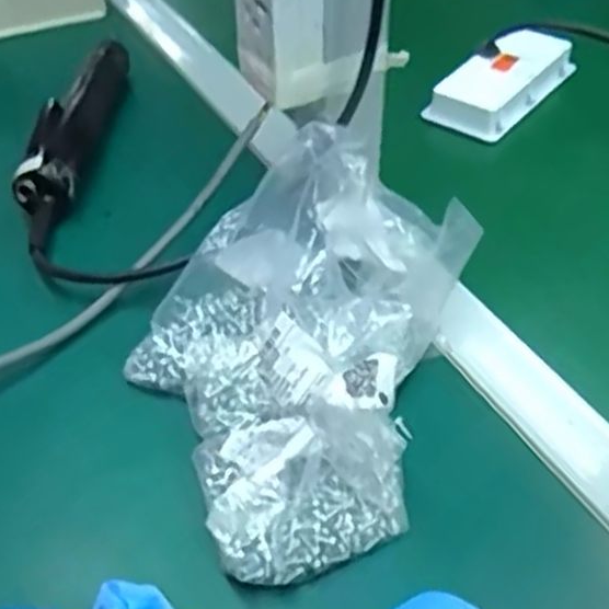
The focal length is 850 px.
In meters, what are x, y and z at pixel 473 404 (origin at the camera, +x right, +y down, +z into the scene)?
(0.169, 0.100, 0.855)

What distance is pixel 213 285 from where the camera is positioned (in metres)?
0.473

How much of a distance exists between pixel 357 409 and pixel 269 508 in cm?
5.7

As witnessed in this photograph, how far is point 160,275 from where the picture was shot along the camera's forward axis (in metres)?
0.496

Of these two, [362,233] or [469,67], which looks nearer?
[362,233]

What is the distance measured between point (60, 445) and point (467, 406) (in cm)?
48.3

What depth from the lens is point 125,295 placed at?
0.494m

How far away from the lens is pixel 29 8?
2.542ft

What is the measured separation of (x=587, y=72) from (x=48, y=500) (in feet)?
1.765

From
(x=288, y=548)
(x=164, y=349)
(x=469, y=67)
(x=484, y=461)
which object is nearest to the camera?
(x=288, y=548)

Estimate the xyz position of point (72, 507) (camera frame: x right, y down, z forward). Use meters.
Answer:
(-0.134, 0.117, 0.490)

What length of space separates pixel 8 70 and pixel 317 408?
0.513 meters

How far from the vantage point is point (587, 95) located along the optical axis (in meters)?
0.723

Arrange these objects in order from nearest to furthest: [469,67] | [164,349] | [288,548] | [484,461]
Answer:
[288,548], [164,349], [469,67], [484,461]

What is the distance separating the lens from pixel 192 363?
441 mm

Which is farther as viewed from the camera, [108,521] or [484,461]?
[484,461]

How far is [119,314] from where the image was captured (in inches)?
19.36

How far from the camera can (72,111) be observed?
1.970 feet

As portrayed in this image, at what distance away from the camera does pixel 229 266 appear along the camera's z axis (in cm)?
48.4

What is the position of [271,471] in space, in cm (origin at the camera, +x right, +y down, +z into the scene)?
(-1.5, 7.3, 37.1)

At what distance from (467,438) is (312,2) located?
535mm

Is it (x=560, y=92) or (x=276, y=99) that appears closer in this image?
(x=276, y=99)

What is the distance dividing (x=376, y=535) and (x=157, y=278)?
20.3cm
